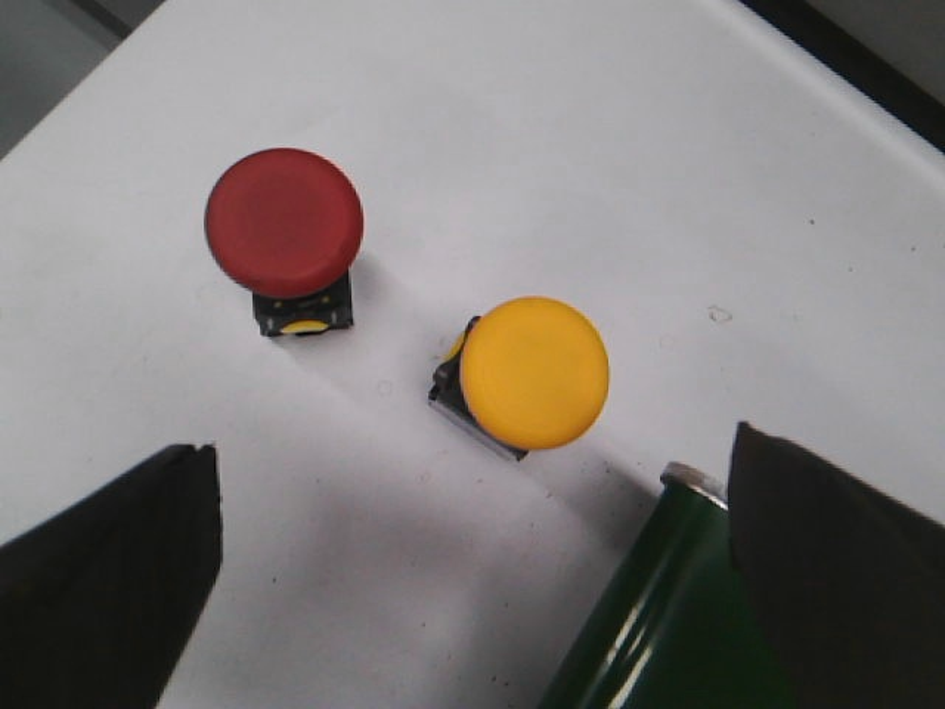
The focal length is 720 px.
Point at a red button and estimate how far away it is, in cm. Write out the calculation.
Position in the image: (282, 226)
Endpoints: (204, 223), (362, 223)
Apparent span = 362 − 204 = 158 px
Physical span ≈ 3.8 cm
Distance = focal length × physical span / apparent span = 720 × 3.8 / 158 = 17.3 cm
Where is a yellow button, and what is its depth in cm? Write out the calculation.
Position in the image: (533, 371)
Endpoints: (486, 437), (575, 309)
Apparent span = √((575 − 486)² + (437 − 309)²) = 156 px
Physical span ≈ 4.0 cm
Distance = focal length × physical span / apparent span = 720 × 4.0 / 156 = 18.5 cm
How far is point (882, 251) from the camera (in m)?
0.29
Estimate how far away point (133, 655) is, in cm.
7.7
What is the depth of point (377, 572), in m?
0.24
